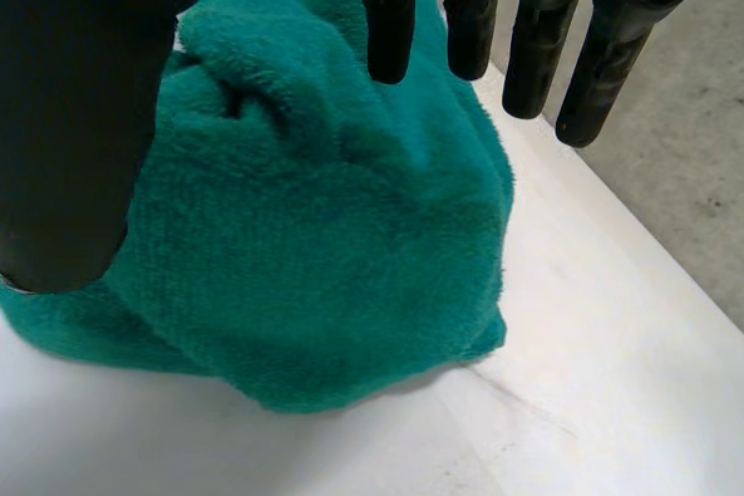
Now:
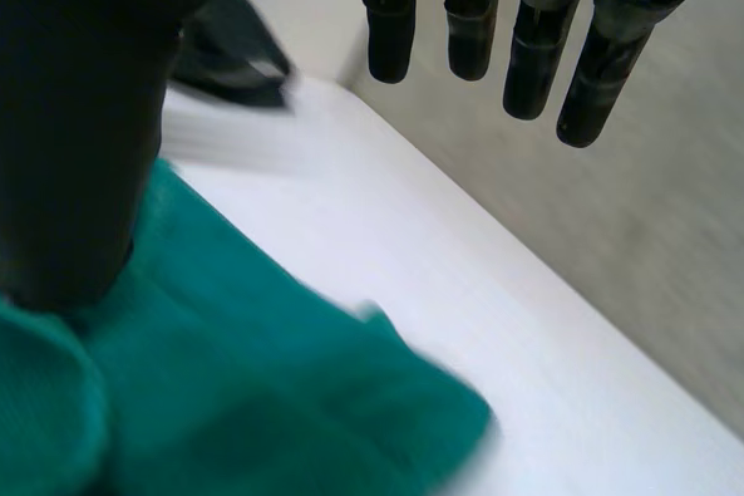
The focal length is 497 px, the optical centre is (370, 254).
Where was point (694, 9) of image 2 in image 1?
out of view
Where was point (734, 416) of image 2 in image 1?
[694, 262]
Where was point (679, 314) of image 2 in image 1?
[663, 169]
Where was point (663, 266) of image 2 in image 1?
[656, 123]
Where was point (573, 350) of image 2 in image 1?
[565, 185]
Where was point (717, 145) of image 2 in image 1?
out of view
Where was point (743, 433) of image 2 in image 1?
[698, 277]
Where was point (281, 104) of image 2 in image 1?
out of view
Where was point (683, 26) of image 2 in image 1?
out of view
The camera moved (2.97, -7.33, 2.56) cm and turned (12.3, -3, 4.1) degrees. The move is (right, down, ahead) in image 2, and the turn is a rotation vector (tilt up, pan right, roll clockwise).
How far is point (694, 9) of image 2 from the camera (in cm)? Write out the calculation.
In image 1: out of view, so can't triangulate
Depth ≈ 56.9 cm
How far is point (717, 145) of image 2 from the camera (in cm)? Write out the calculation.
In image 1: out of view, so can't triangulate
Depth ≈ 55.6 cm
